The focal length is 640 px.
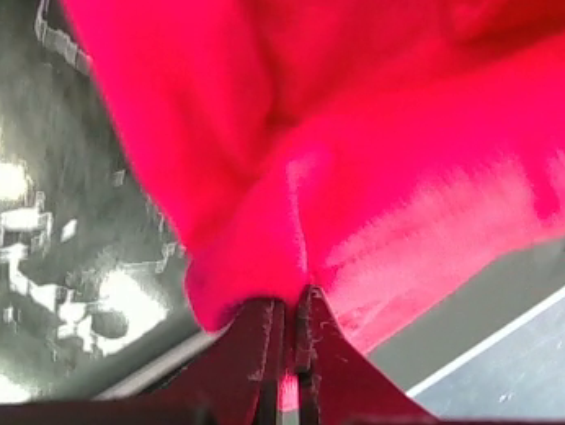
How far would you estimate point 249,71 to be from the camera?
0.658 ft

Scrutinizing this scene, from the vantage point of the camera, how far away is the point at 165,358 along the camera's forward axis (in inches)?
11.47

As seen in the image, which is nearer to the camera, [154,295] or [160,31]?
[160,31]

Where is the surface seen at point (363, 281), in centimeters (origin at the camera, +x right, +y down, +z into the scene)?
(1.9, 1.6, 14.6)

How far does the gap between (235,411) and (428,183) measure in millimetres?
87

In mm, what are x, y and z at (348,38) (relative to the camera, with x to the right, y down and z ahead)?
(22, -57, 207)

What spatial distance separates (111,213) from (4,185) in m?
0.038

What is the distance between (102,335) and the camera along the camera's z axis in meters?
0.267

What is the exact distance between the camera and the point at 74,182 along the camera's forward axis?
0.726ft

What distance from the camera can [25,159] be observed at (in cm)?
21.0

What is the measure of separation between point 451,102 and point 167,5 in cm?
8.5

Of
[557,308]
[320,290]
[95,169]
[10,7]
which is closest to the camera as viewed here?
[320,290]

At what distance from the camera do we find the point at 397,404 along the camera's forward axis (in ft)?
0.258

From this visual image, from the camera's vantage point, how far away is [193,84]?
0.192m

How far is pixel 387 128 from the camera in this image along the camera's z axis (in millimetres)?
154

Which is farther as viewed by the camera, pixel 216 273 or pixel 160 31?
pixel 160 31
